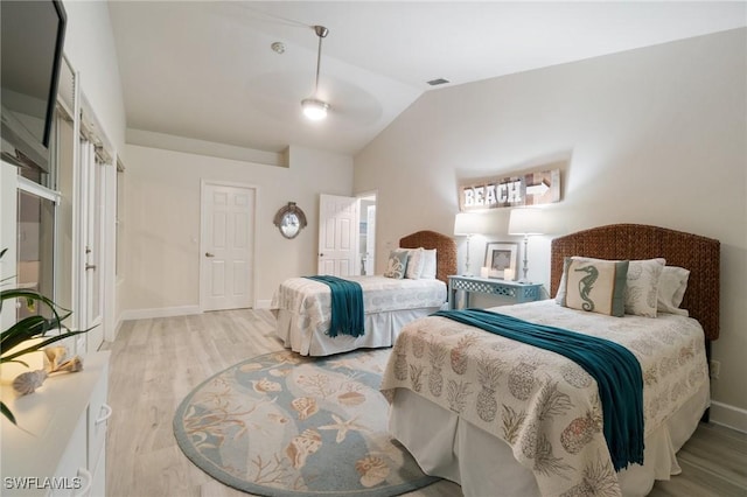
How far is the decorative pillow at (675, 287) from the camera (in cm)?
246.1
